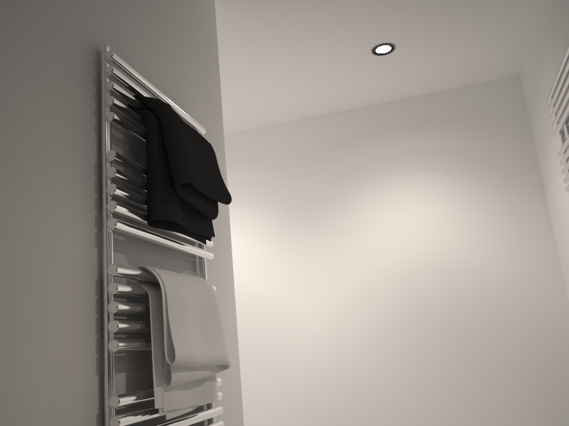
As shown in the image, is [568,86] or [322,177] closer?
[568,86]

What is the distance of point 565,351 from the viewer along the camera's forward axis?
8.60 feet

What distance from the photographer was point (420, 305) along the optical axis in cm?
284

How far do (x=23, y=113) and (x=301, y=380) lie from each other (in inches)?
90.9

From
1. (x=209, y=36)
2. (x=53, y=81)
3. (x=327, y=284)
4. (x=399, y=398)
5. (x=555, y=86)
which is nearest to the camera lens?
(x=53, y=81)

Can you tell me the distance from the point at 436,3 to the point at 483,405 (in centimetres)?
182

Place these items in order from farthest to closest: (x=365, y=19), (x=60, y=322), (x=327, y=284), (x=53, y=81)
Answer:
(x=327, y=284)
(x=365, y=19)
(x=53, y=81)
(x=60, y=322)

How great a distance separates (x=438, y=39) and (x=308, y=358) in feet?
5.53

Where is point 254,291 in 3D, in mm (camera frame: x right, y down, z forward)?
(-163, 429, 3101)

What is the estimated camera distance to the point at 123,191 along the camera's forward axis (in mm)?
1117

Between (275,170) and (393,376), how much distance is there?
1.27 meters

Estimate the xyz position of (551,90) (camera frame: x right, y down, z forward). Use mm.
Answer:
(996, -457, 2111)

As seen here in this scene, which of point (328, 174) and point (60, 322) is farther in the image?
point (328, 174)

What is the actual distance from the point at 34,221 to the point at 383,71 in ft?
7.10

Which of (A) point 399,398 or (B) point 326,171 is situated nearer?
(A) point 399,398

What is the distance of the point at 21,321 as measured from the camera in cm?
86

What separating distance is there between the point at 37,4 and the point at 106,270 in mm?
503

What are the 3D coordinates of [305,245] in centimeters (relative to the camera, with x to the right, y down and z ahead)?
(11, 18, 307)

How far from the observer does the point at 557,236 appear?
268cm

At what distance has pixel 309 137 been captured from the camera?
320cm

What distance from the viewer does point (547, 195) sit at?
2.74 m

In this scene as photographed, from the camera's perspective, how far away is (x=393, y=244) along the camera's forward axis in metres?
2.94

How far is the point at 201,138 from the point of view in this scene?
4.54 feet
